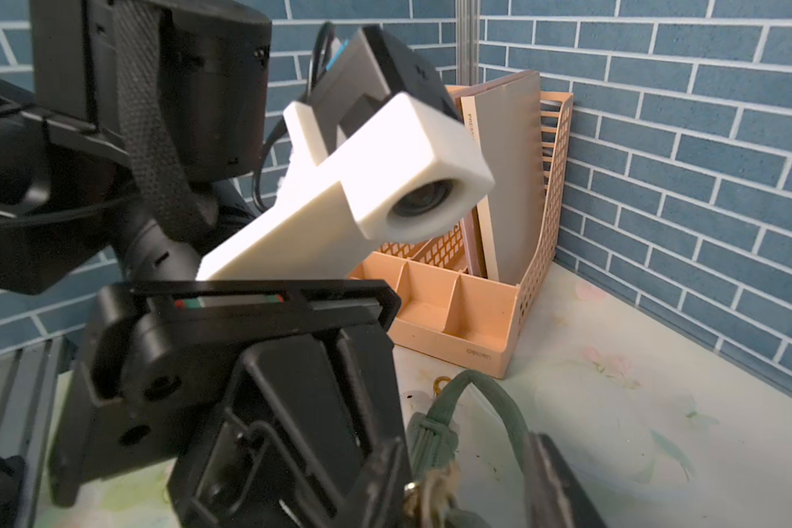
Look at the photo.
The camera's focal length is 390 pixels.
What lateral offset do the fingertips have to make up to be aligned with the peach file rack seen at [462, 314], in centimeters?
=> right 0.8
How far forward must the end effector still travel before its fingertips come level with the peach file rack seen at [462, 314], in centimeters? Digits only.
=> 36.4
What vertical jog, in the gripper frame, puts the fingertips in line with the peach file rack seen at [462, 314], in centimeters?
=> down 24.5
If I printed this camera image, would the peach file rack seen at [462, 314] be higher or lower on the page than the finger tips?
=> higher
